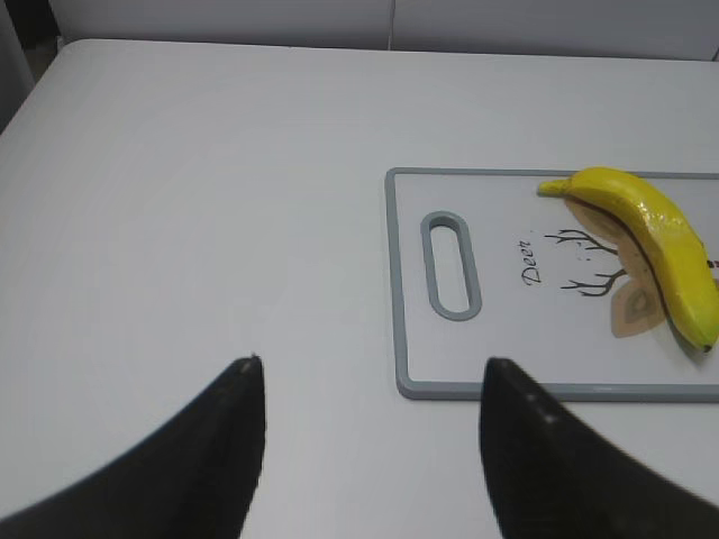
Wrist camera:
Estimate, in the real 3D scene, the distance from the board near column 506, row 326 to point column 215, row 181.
roughly 0.289 meters
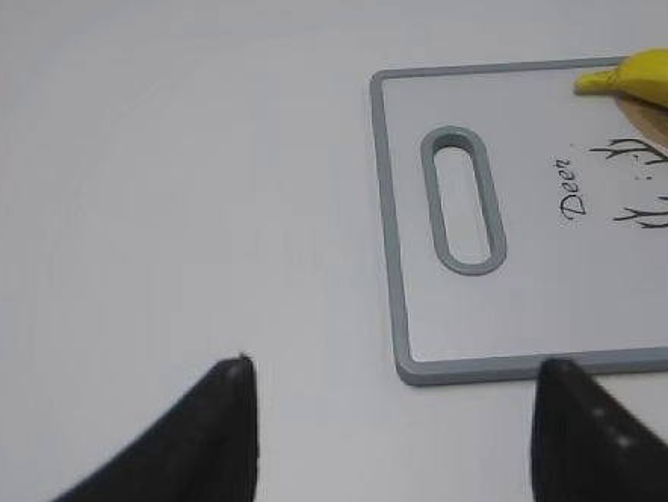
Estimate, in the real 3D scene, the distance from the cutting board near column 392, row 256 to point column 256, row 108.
roughly 0.154 meters
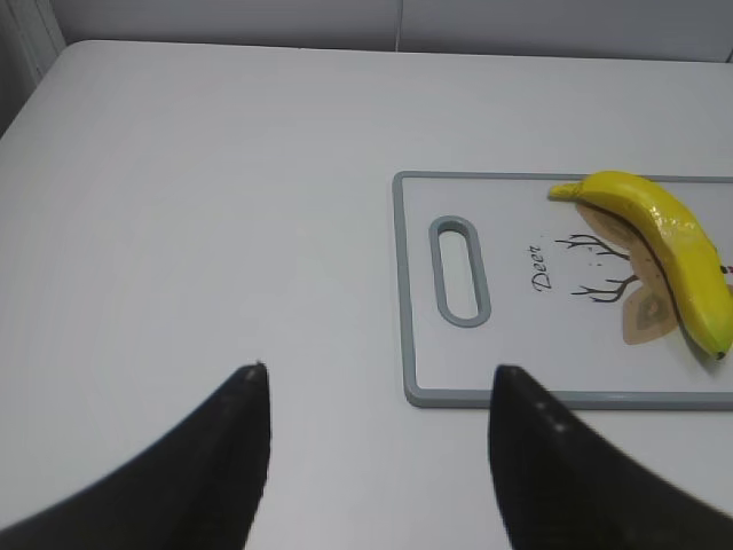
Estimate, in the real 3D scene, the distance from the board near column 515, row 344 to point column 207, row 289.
roughly 0.234 meters
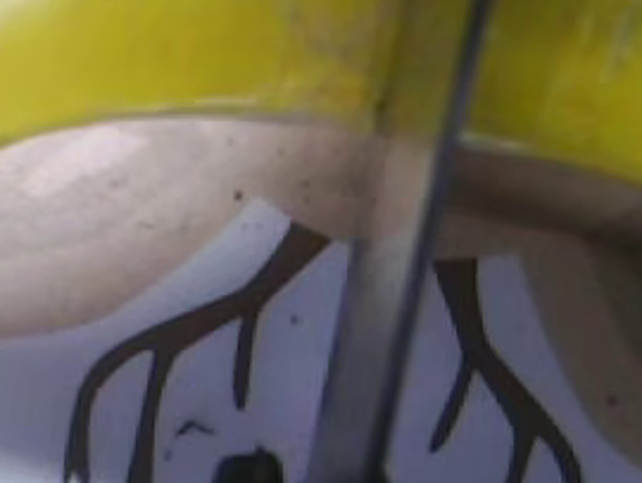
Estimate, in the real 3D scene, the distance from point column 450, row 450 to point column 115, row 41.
roughly 0.075 meters
